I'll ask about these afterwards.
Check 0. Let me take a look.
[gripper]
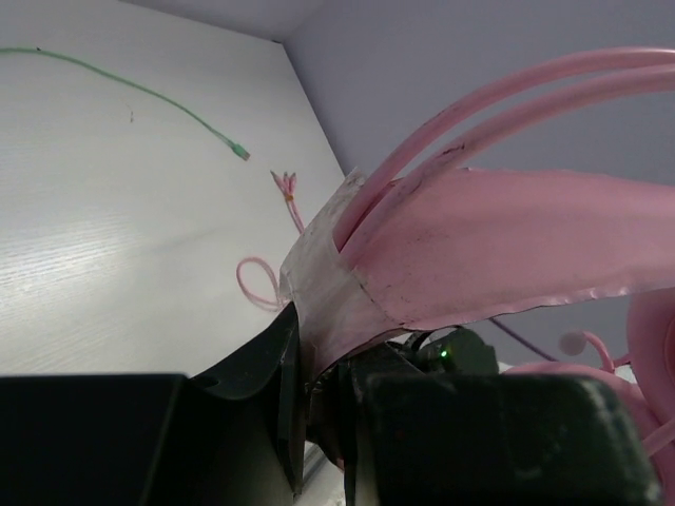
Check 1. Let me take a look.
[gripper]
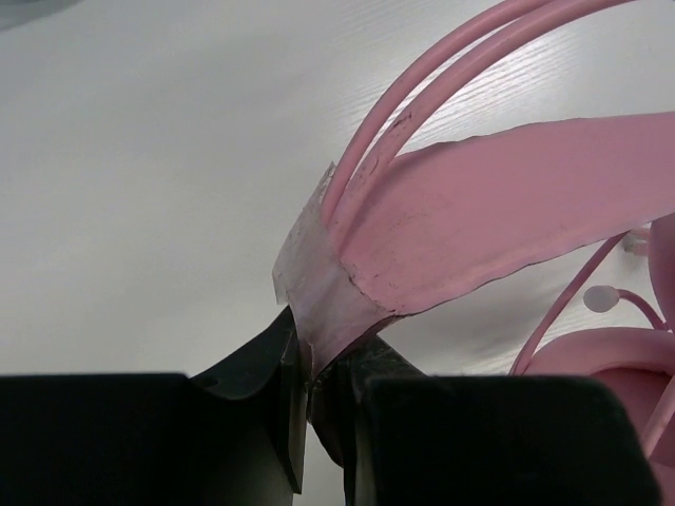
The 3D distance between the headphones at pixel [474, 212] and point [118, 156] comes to 32 cm.
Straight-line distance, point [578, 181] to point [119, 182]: 33 cm.
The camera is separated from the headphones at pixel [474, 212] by 10 cm.
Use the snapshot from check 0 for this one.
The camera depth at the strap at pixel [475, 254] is 9 cm.
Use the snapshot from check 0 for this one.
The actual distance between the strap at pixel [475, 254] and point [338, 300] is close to 3 cm.
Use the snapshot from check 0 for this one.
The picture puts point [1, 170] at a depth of 40 cm.
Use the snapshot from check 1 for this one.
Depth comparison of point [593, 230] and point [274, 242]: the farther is point [274, 242].
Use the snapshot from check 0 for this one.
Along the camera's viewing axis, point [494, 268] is 9 cm out.
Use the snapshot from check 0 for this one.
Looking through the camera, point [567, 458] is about 3 cm away.
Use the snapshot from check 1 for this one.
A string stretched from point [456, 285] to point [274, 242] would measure 24 cm.
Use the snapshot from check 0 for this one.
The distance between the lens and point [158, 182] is 54 cm.
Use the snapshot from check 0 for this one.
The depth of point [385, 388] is 4 cm.
